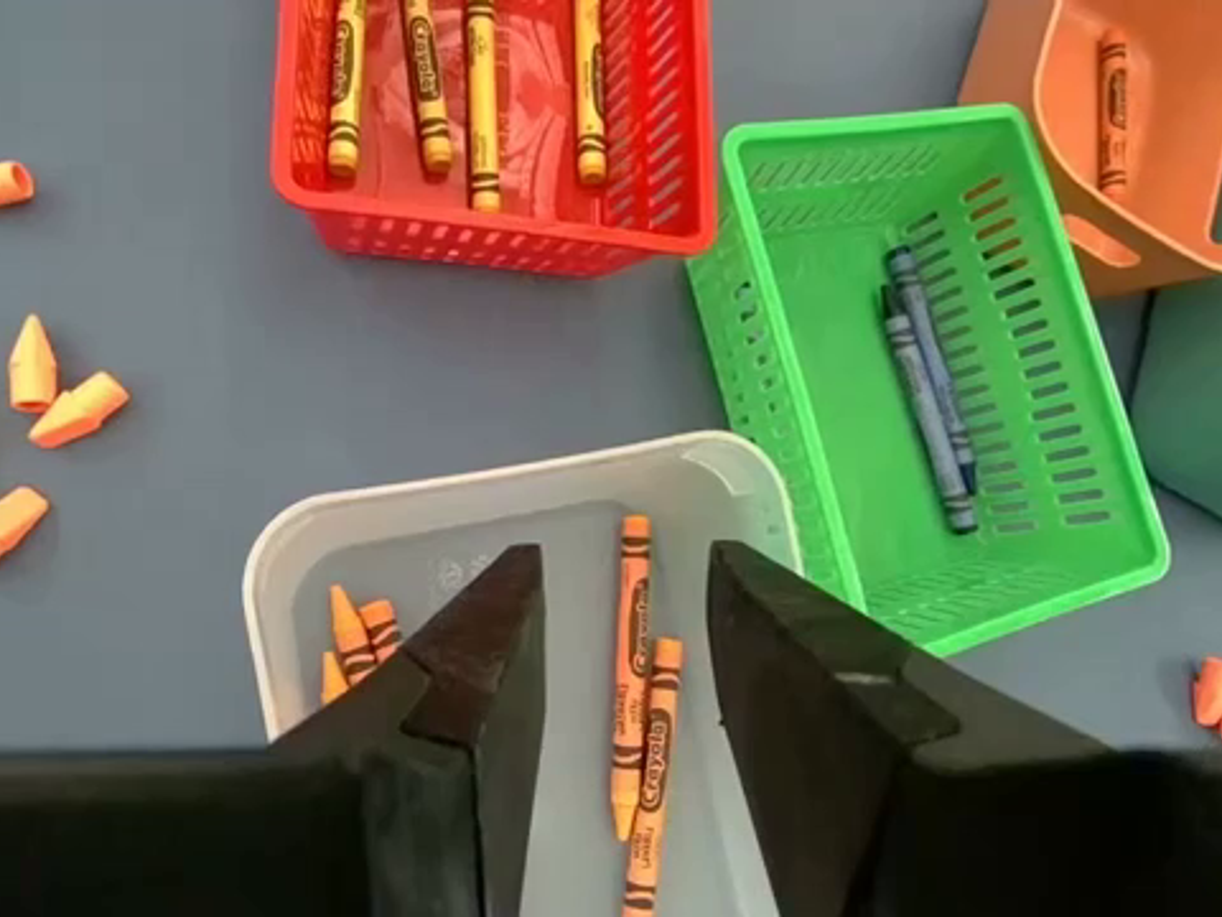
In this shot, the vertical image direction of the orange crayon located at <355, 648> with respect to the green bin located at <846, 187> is down.
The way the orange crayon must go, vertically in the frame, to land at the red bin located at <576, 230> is up.
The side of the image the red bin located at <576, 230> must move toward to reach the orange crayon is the left.
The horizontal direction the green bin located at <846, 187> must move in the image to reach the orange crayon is left.
